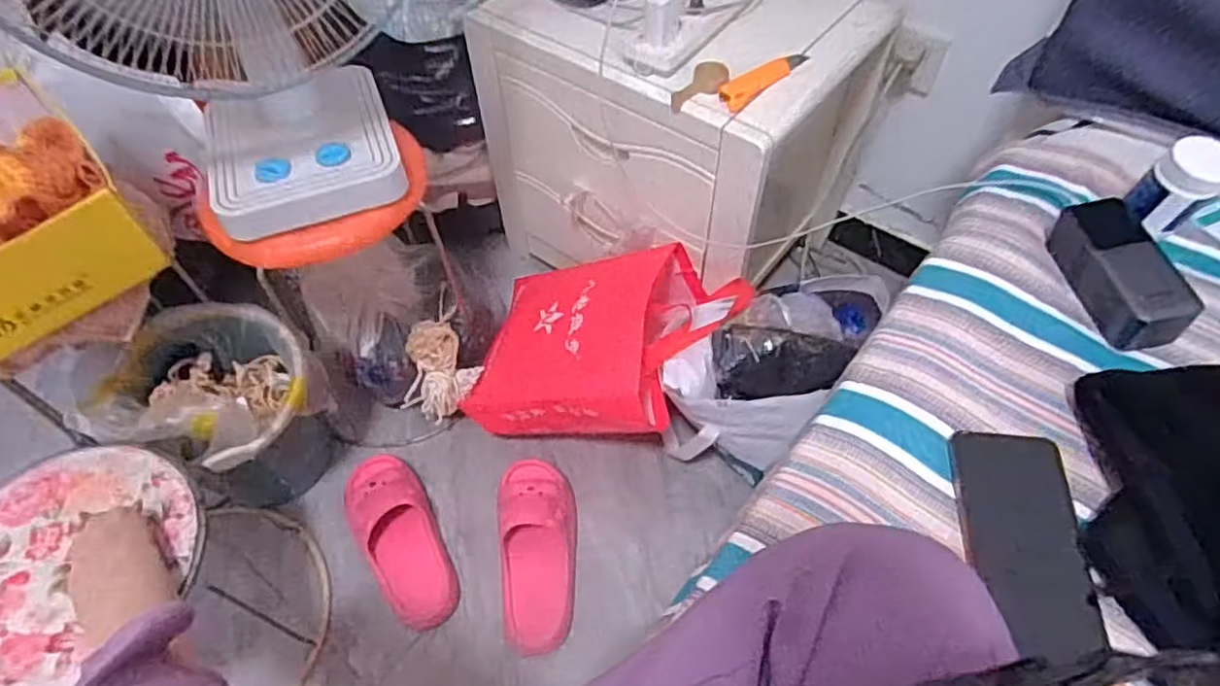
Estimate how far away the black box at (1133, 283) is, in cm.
60.2
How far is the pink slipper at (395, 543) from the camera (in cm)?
99.7
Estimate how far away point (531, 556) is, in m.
0.945
